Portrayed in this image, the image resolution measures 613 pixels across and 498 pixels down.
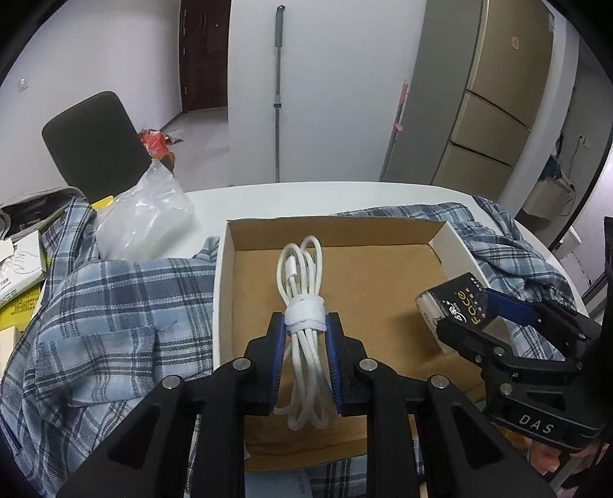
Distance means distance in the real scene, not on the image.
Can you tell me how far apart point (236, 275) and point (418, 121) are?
1.206 m

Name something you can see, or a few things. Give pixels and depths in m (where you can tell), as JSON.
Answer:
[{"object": "tissue pack", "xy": [452, 303], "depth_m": 0.137}, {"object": "blue plaid shirt", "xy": [107, 307], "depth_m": 0.120}, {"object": "white table", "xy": [307, 195], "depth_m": 0.314}, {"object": "open cardboard box", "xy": [226, 268]}, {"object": "coiled white cable", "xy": [303, 276]}, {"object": "clear plastic bag", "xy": [149, 222]}]

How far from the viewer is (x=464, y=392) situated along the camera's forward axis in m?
0.150

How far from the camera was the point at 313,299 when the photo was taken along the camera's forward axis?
0.119 metres

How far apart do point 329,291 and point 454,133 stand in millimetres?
950

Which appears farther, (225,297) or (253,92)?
(253,92)

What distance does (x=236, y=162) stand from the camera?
4.016ft

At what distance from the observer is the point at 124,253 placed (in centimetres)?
16.6

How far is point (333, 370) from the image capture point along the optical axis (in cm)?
8.3

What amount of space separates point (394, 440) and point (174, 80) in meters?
4.001

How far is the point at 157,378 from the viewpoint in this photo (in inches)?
4.81

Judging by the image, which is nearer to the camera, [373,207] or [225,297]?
[225,297]

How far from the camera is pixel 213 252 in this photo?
0.200m

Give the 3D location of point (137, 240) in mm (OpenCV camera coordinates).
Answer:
(-158, -17, 180)

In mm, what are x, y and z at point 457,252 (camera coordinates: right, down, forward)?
(166, -7, 220)

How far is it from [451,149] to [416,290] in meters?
0.887

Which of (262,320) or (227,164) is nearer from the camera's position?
(262,320)

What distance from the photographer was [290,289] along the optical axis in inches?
5.33
